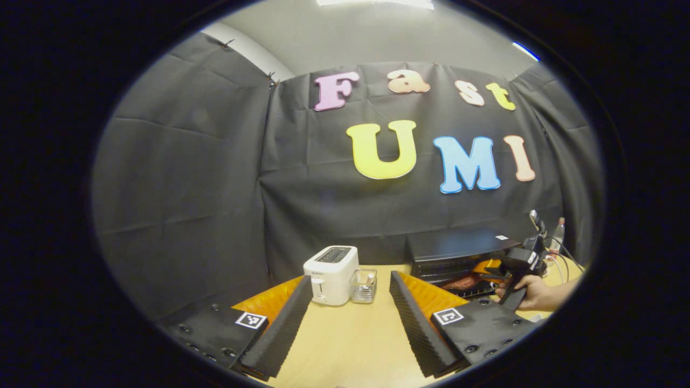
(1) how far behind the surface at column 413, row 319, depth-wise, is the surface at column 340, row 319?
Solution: 0.328 m
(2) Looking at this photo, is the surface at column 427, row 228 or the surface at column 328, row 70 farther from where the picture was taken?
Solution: The surface at column 328, row 70
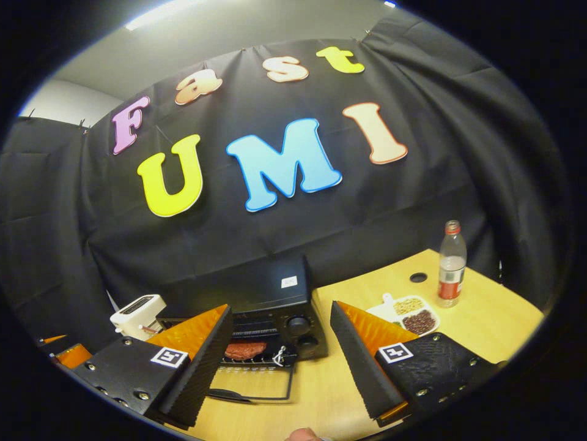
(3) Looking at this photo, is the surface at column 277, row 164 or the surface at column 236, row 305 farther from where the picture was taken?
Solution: The surface at column 277, row 164
